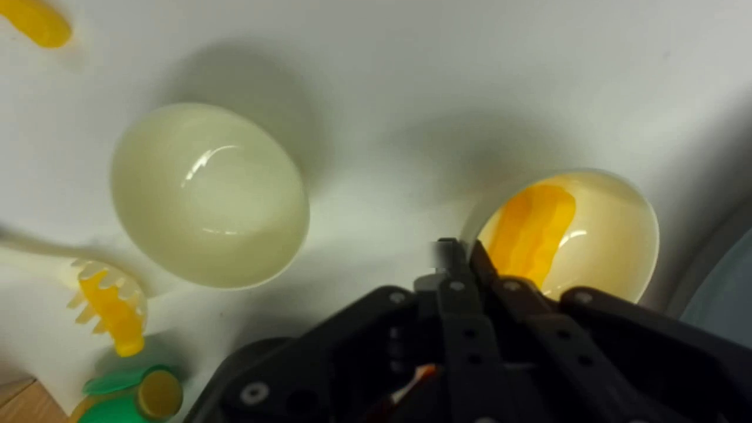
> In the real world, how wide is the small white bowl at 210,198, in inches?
3.3 in
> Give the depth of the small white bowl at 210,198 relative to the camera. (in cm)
21.5 cm
